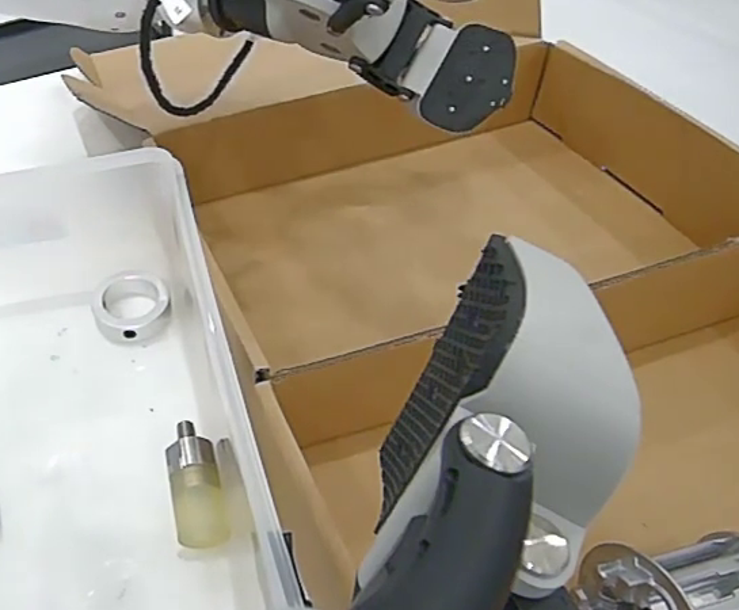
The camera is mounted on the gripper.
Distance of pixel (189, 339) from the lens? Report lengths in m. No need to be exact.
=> Roughly 0.37 meters
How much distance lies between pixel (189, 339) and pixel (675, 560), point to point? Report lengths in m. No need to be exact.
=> Roughly 0.24 meters
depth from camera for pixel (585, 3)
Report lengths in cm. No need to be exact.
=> Roughly 246 centimeters
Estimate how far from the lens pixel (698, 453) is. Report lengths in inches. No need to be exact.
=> Roughly 15 inches
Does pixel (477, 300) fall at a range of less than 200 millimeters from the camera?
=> Yes
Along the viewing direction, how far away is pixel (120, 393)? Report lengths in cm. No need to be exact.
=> Roughly 35 centimeters
